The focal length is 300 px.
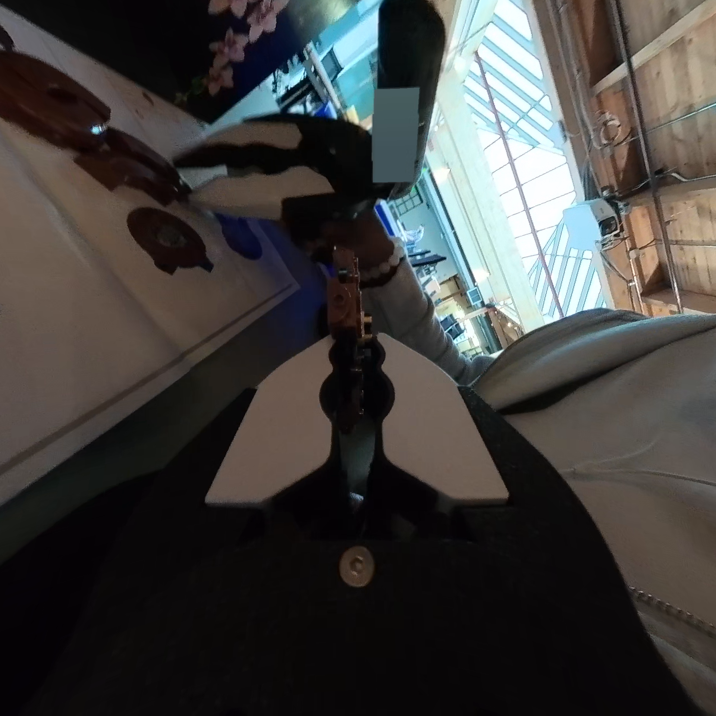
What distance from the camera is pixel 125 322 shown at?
0.125 metres

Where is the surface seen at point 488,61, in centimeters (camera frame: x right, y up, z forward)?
(198.4, 449.6, 455.9)

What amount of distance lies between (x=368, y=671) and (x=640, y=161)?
4.653 m

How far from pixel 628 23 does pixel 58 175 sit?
455.4cm

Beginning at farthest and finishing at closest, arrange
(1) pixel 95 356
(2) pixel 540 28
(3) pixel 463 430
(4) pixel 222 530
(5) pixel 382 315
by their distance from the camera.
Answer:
(2) pixel 540 28
(5) pixel 382 315
(1) pixel 95 356
(3) pixel 463 430
(4) pixel 222 530

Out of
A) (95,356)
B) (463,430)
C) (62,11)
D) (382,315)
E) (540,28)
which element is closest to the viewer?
(463,430)

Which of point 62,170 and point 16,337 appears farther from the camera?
point 62,170

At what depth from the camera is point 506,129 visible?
4713 mm

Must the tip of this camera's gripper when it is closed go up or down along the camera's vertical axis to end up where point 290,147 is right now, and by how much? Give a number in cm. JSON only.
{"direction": "up", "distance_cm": 14.0}

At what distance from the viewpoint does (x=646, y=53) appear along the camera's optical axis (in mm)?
2437

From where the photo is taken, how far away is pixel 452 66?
495.7cm

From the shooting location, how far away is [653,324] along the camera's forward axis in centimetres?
27.9

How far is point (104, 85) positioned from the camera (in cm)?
17.7

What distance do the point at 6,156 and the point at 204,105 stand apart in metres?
0.205

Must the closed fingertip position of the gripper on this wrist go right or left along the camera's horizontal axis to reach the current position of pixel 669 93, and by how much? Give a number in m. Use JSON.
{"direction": "right", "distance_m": 2.676}

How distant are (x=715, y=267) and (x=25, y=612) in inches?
179.66

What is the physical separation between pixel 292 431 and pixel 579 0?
4.733m

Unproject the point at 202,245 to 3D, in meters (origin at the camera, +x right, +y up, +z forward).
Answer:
(-0.103, 0.075, 0.199)

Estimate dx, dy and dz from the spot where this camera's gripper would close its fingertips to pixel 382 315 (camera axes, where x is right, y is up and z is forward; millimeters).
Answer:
(25, 37, 176)

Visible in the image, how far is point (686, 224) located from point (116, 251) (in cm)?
450.5

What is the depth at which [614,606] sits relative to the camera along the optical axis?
48 millimetres

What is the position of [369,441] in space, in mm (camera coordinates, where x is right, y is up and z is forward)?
(13, -89, 322)

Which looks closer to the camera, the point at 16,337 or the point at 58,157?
the point at 16,337

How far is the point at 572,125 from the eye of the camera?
3.116 m

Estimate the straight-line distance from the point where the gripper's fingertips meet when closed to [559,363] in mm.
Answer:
287

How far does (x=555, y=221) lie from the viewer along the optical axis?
4.525 meters

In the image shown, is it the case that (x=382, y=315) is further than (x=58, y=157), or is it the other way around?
(x=382, y=315)
